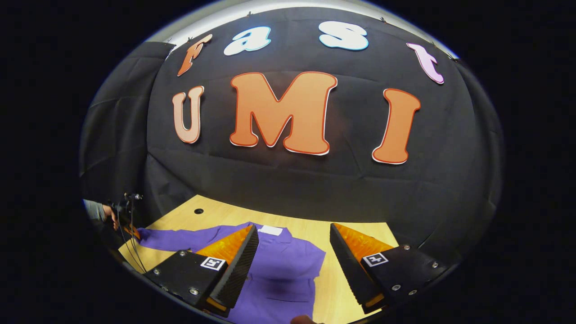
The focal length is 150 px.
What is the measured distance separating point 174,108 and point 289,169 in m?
0.669

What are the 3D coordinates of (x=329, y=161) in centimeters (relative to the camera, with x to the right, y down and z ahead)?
(13.2, -1.7, 47.2)

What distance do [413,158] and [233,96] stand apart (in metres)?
0.695

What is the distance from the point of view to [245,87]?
15.55 inches

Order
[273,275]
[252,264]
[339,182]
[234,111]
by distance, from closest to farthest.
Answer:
[273,275], [252,264], [234,111], [339,182]

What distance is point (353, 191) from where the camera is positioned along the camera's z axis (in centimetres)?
52.1

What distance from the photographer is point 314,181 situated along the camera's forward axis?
1.733ft

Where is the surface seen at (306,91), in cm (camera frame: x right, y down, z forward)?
(4.7, -24.6, 36.9)

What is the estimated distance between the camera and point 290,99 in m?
0.390

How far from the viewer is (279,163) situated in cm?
51.7

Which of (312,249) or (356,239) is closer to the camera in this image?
(356,239)

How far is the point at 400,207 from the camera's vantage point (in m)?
0.518

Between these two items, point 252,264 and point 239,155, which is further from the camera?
point 239,155

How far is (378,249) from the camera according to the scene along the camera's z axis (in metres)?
0.079

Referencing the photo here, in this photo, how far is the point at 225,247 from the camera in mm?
95

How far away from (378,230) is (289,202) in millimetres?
481

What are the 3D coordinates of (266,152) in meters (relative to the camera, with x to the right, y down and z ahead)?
(-0.082, -0.053, 0.502)

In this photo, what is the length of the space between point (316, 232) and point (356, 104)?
1.922 ft

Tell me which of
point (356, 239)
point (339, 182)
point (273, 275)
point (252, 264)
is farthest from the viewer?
point (339, 182)

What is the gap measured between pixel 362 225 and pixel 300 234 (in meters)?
0.324

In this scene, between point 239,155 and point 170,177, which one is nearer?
point 239,155

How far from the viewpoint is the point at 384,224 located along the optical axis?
0.595m

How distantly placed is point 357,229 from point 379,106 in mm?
602
